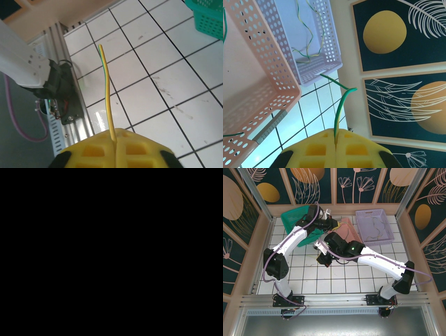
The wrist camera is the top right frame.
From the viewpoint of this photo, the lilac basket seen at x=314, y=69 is 50 centimeters away.
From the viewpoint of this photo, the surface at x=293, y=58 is 33 centimeters away.
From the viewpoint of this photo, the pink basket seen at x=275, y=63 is 31 centimeters away.
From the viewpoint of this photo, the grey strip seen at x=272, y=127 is 26 centimeters away.
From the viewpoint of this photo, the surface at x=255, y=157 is 31 centimeters away.
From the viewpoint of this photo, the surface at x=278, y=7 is 39 centimeters away.
